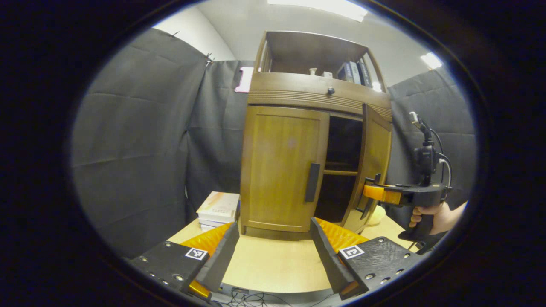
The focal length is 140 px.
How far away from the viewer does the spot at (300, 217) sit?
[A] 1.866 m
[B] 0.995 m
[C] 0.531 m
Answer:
[C] 0.531 m
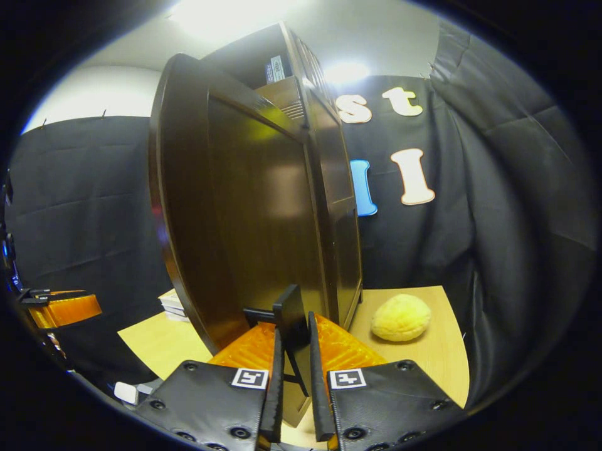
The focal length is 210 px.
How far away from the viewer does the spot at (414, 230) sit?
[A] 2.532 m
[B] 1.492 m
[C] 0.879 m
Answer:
[C] 0.879 m
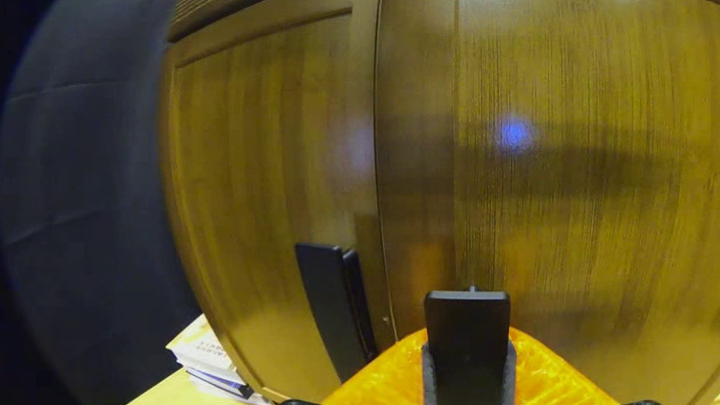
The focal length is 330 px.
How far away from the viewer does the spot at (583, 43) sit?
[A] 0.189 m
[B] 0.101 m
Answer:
[B] 0.101 m
